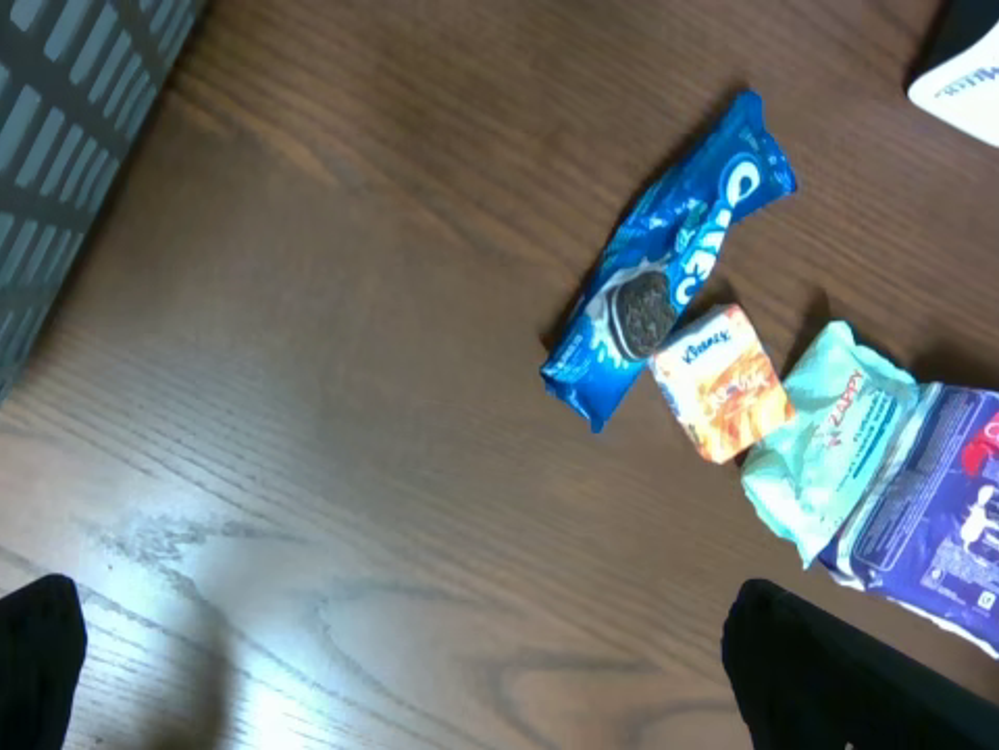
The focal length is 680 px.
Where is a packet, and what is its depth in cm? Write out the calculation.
Position in the image: (735, 176)
Edges: (555, 394), (766, 133)
Apparent span = sqrt((766 - 555)^2 + (394 - 133)^2) = 336 px
Real span: about 17.3 cm
Depth = focal length * real span / apparent span = 680 * 17.3 / 336 = 35.0 cm
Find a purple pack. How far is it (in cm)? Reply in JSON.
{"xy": [948, 540], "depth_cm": 34.9}
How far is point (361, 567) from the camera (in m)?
0.378
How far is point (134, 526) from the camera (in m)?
0.361
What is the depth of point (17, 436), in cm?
35.0
